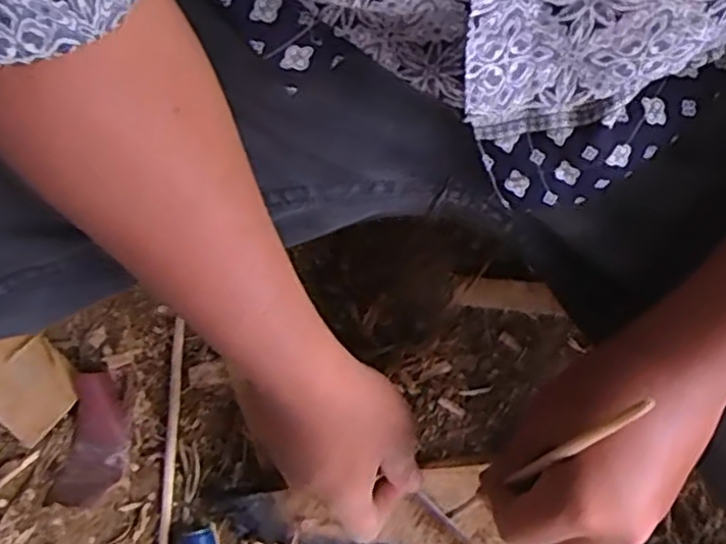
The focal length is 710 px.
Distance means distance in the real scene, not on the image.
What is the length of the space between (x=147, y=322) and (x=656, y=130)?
1.186 feet

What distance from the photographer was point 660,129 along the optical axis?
1.004ft

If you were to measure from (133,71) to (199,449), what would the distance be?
1.036 ft

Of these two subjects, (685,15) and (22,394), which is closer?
(685,15)

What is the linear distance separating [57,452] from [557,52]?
1.410ft

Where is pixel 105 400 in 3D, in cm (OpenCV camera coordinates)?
(-18.0, 9.0, 49.4)

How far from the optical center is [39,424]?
1.604ft

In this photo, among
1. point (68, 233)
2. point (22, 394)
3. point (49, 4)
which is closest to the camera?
point (49, 4)

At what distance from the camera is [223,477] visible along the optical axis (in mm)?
493

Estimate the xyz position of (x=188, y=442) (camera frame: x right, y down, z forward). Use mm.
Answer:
(-123, 121, 498)

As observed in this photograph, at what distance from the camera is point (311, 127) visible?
0.33m

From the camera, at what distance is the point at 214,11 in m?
0.30

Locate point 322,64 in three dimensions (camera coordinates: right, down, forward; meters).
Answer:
(-0.018, -0.091, 0.308)

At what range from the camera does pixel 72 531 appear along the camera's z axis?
49.5 centimetres

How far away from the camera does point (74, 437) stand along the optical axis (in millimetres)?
500

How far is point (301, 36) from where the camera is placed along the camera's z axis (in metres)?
0.30

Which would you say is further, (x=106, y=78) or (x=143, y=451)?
(x=143, y=451)

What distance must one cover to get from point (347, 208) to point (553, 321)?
21.5cm

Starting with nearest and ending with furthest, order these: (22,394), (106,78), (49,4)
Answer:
(49,4) < (106,78) < (22,394)

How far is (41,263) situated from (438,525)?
0.990 feet

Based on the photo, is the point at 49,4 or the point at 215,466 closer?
the point at 49,4

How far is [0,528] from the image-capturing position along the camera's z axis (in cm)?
49.3

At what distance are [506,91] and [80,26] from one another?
0.495 ft
